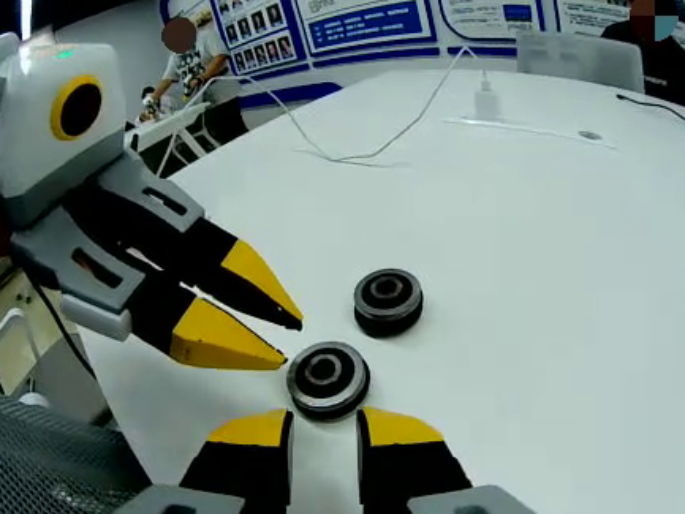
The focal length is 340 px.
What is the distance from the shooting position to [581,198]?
0.263m

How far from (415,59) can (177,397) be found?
8.045 ft

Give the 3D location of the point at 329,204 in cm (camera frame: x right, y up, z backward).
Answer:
(-1.3, 5.4, -34.3)

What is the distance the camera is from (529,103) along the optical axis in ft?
1.742

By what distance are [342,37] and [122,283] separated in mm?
2716

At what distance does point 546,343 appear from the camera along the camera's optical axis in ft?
0.531

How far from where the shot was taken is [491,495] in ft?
0.168

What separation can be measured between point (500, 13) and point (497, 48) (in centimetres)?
24.2

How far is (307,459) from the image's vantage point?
14.2 centimetres

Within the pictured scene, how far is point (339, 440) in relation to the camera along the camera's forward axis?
0.485 feet

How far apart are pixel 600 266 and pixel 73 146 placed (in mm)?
318

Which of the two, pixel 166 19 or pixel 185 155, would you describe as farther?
pixel 166 19

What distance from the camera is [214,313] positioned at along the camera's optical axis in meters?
0.121

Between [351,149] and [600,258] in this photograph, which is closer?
[600,258]

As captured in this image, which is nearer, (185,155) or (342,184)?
(342,184)

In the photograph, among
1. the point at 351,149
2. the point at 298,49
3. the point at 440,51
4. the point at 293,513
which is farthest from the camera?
the point at 298,49

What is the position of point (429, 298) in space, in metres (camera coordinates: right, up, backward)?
(0.057, -0.027, -0.213)

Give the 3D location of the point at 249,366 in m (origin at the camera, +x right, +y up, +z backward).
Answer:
(-0.037, -0.043, -0.124)

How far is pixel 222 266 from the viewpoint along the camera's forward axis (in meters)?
0.138

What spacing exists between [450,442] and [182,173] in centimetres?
63.2

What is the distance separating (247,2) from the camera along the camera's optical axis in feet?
7.885

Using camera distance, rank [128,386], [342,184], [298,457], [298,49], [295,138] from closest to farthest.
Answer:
[298,457] < [128,386] < [342,184] < [295,138] < [298,49]

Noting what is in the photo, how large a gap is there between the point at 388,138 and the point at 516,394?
41.2 cm
